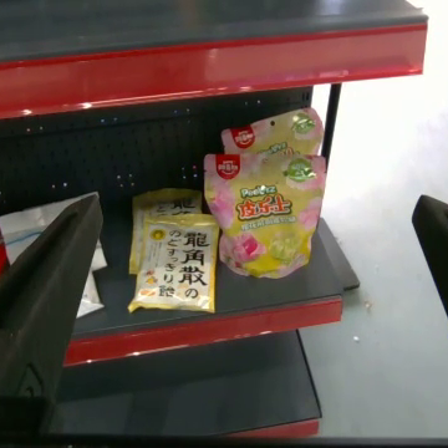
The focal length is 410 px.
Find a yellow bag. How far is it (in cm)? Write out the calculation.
Position in the image: (182, 263)
Edges: (142, 262), (215, 265)
Apparent size = √((215 - 142)² + (265 - 262)²) = 73 px
Physical size ≈ 12.0 cm
Distance from the camera = focal length · physical size / apparent size = 410 · 12.0 / 73 = 67.4 cm
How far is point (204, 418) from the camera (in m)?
0.928
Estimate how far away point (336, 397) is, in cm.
105.5
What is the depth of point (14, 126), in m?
0.681
